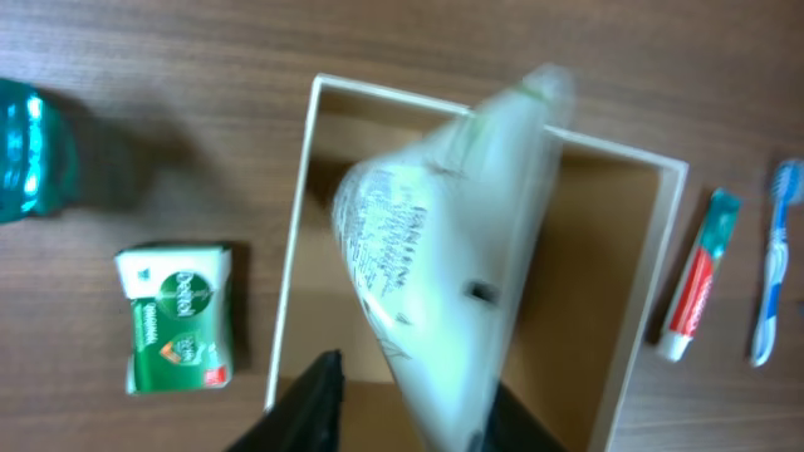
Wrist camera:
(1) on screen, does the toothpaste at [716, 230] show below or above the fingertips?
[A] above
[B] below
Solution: A
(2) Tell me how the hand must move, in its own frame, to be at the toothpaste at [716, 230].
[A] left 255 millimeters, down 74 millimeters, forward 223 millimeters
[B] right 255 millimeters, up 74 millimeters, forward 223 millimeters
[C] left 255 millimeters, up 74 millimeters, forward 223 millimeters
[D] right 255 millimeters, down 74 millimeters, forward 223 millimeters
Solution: D
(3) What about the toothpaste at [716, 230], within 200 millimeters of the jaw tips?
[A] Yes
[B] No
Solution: B
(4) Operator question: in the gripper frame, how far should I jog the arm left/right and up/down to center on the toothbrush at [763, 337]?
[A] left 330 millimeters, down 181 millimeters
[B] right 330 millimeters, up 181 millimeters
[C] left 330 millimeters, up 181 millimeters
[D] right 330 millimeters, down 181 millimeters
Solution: D
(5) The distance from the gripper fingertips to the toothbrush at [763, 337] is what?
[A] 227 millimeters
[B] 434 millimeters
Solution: B
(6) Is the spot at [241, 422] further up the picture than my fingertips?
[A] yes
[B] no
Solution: B
